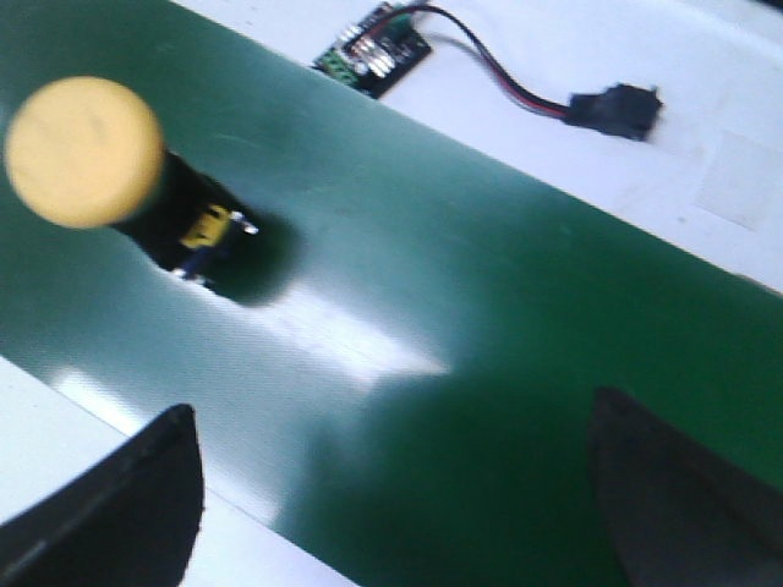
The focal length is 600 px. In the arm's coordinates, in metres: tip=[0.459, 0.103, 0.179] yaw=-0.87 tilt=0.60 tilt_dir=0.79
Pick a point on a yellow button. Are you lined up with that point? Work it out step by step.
Yellow button: pixel (86, 152)
Spot straight below the gripper: (417, 437)
Gap right in the image ≈ -0.064 m
Gap up in the image ≈ 0.061 m
Image right, in the arm's axes = (cos(yaw), sin(yaw)) = (cos(-0.87), sin(-0.87)) = (0.645, -0.764)
Image up, in the arm's axes = (-sin(yaw), cos(yaw)) = (0.764, 0.645)
Move = gap right × image right + gap up × image up = -0.064 × (0.645, -0.764) + 0.061 × (0.764, 0.645) = (0.005, 0.088) m
Goal = tip + move = (0.459, 0.103) + (0.005, 0.088) = (0.464, 0.191) m
Length of the move = √(0.005² + 0.088²) = 0.088 m
Lined up (within 0.02 m)? 0.088 ≥ 0.02, so no
